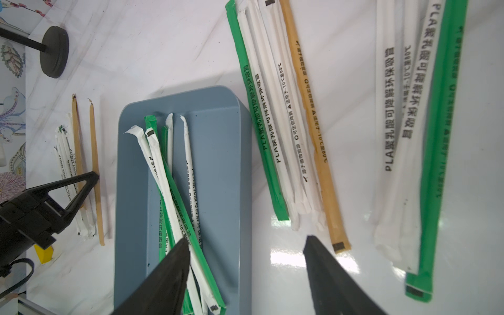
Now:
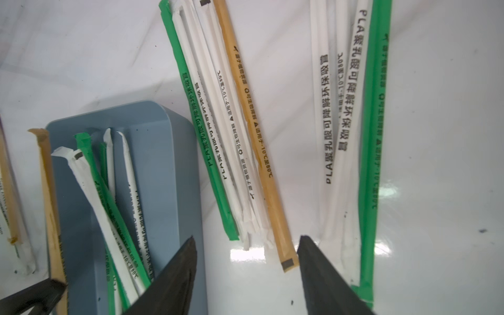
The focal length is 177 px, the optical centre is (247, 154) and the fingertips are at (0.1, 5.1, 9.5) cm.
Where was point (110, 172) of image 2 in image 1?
[169, 151]
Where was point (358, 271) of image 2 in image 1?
[416, 260]
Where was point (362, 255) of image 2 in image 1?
[422, 244]
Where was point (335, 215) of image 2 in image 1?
[395, 201]
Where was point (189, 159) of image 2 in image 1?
[247, 141]
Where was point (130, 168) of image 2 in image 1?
[188, 149]
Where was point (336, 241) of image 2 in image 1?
[394, 228]
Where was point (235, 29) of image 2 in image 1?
[297, 25]
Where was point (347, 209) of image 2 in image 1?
[407, 196]
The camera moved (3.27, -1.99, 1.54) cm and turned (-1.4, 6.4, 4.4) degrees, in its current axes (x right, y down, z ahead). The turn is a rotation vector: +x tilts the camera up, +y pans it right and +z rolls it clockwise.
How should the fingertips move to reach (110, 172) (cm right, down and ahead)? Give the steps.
Match in image 1: (169, 151)
Lens distortion: small
Without the rotation = (169, 151) rotated by (1.4, -6.4, -4.4) degrees = (144, 154)
Shift in x = 144 - 110 = 34 px
Pixels from centre = 144 - 247 = -103 px
Depth = (focal length * move right - pixels from centre * move ahead) / shift = (177 * 3.27 - (-103) * 1.54) / 34 = (578.79 - (-158.62)) / 34 = 737.41 / 34 = 21.7 cm
Right of the camera = (x - centre x) * depth / focal length = (110 - 247) * 21.7 / 177 = -16.8 cm
Down from the camera = (y - centre y) * depth / focal length = (172 - 154) * 21.7 / 177 = 2.2 cm
From the fingertips = (right, down, depth) - fingertips = (-16.8, 2.2, 21.7) - (0.1, 5.1, 9.5) = (-16.9, -2.9, 12.2) cm
Would the fingertips close on that exact spot? no
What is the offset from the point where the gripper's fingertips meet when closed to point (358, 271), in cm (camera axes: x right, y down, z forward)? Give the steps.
Match in image 1: (416, 260)
Lens distortion: small
Without the rotation = (416, 260) rotated by (1.4, -6.4, -4.4) degrees = (386, 234)
Shift in y = 234 - 271 = -37 px
Pixels from centre = 234 - 154 = 80 px
Depth = (focal length * move down - pixels from centre * move ahead) / shift = (177 * (-1.99) - 80 * 1.54) / (-37) = (-352.23 - 123.2) / (-37) = -475.43 / (-37) = 12.8 cm
Right of the camera: about 8.1 cm
Down from the camera: about 8.0 cm
From the fingertips = (right, down, depth) - fingertips = (8.1, 8.0, 12.8) - (0.1, 5.1, 9.5) = (8.0, 2.9, 3.3) cm
Would the fingertips close on that exact spot? no
